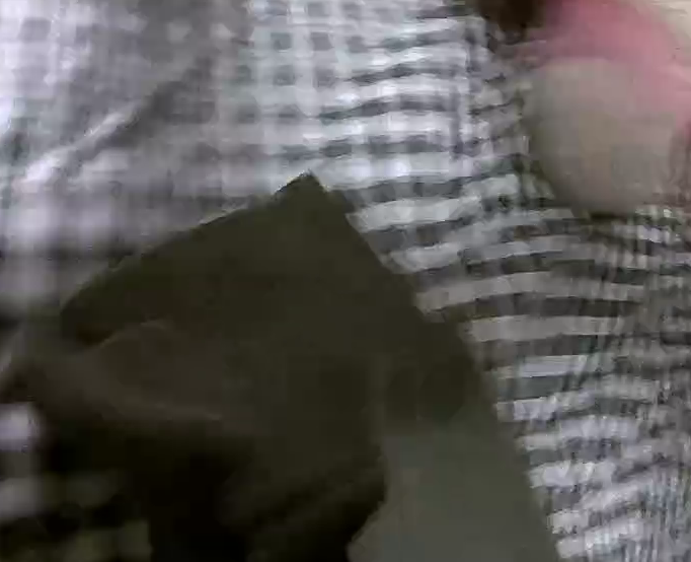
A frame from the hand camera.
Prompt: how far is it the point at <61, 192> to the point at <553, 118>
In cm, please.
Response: It comes to 18.6 cm.

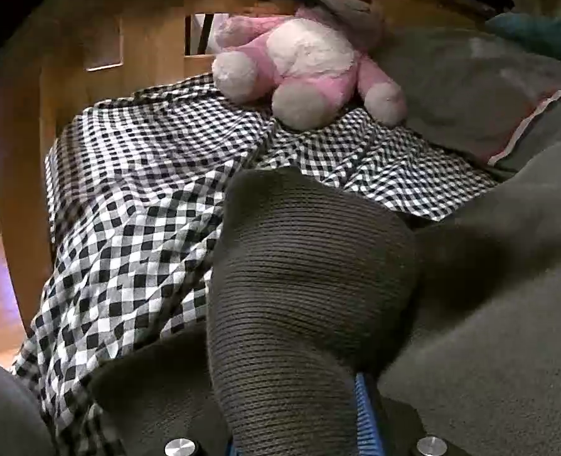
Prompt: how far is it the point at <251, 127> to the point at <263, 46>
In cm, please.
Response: It comes to 16.7 cm.

